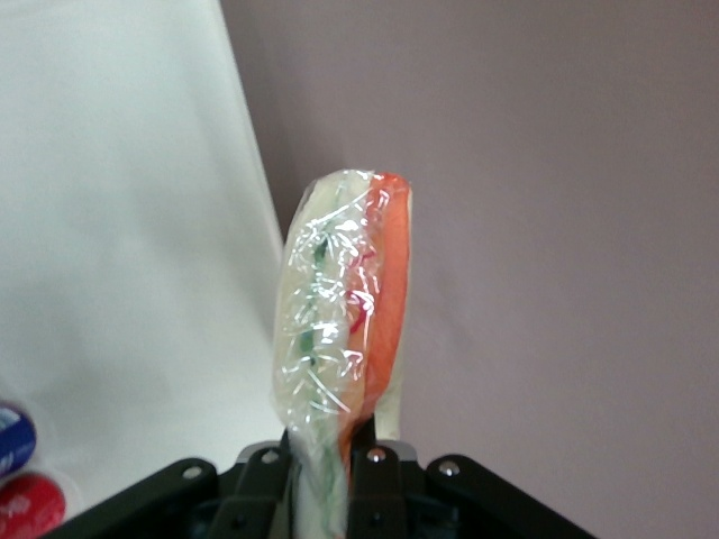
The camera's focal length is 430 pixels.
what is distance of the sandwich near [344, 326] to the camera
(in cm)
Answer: Approx. 13.4 cm.
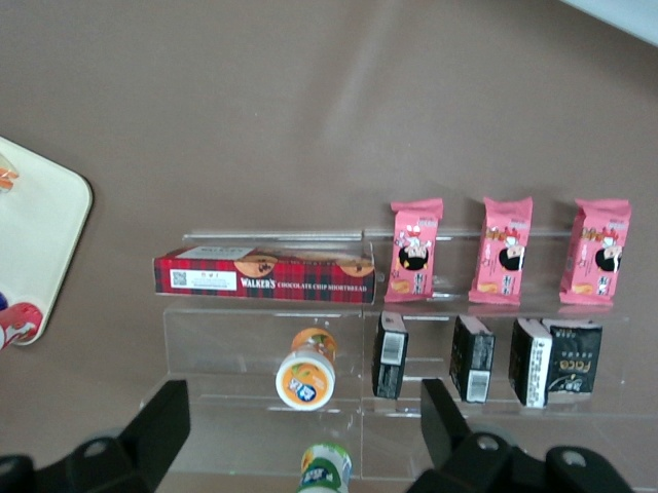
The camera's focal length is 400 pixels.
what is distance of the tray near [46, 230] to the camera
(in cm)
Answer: Approx. 54.5 cm.
